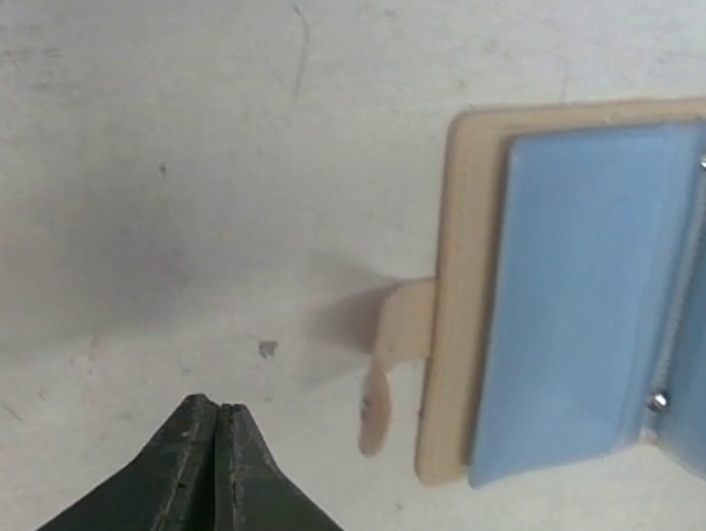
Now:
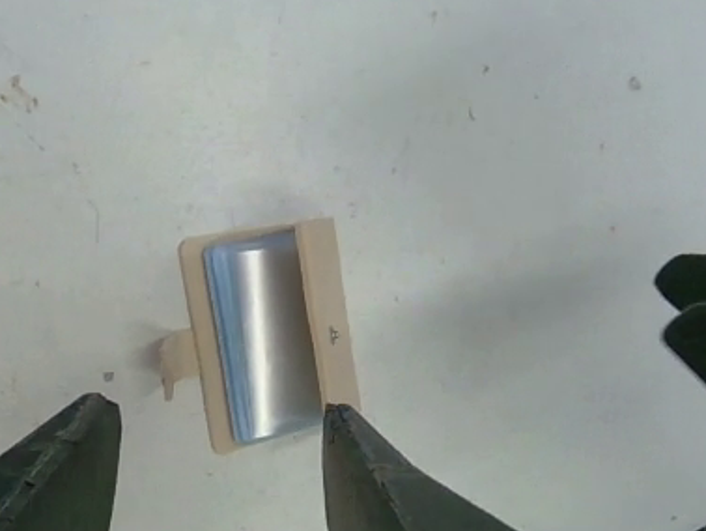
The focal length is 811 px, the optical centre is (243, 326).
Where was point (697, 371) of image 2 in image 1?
moved
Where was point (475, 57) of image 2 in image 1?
out of view
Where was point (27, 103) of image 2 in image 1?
out of view
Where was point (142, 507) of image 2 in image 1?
out of view
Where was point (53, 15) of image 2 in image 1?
out of view
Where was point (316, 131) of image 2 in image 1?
out of view
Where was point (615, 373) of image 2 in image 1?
out of view
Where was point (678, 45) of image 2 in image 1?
out of view
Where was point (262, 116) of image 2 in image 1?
out of view
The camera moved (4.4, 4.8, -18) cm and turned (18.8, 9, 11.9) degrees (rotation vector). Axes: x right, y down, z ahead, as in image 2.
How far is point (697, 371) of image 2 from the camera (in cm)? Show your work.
Same point in image 1: it moved, so can't triangulate
Depth by eye ≈ 19.6 cm
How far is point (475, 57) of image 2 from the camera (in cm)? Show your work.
Same point in image 1: out of view, so can't triangulate
Depth by eye ≈ 46.2 cm
